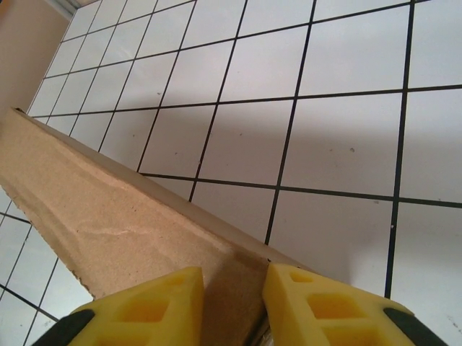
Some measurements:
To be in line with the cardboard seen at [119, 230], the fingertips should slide 55 millimetres to the left.
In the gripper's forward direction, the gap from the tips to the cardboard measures 41 millimetres.
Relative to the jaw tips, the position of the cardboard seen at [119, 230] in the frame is higher.
